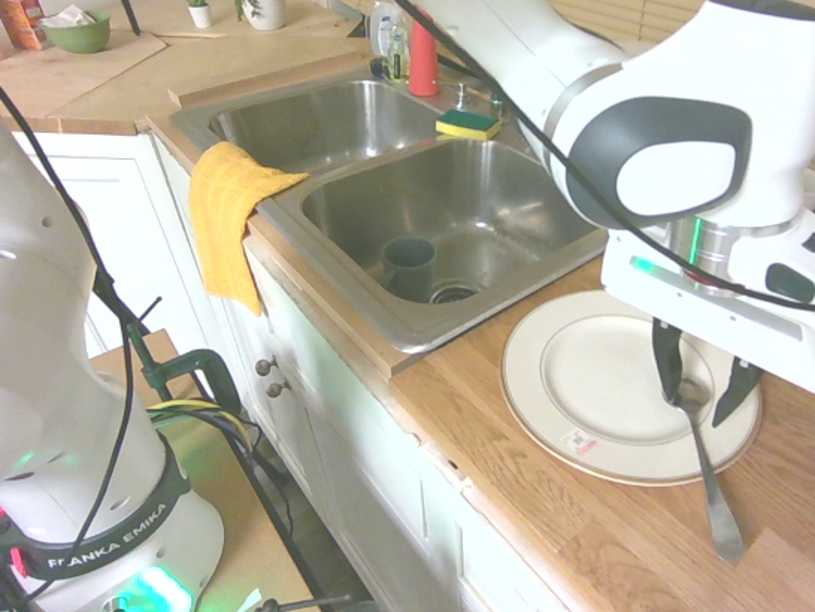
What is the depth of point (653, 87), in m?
0.326
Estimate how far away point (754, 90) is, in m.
0.329
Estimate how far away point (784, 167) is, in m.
0.354
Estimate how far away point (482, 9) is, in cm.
38.3
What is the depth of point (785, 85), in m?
0.328
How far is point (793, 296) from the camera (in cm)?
37.3
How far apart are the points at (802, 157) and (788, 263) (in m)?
0.067
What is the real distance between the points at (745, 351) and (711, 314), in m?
0.036
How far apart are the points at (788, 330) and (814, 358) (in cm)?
2.3
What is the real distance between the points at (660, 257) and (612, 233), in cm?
4.7
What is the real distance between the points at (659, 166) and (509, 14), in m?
0.150
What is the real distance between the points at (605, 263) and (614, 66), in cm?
20.1
